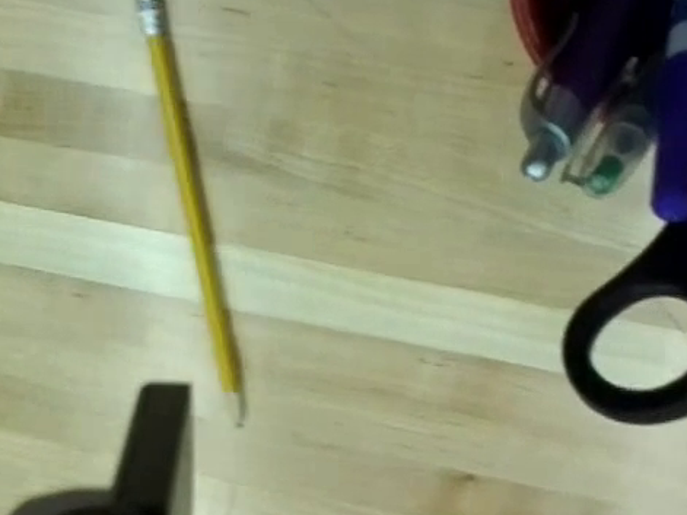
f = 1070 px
Question: Find a yellow pencil and give the pixel.
Answer: (193, 202)

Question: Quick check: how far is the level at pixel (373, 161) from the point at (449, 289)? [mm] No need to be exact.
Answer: No level in view

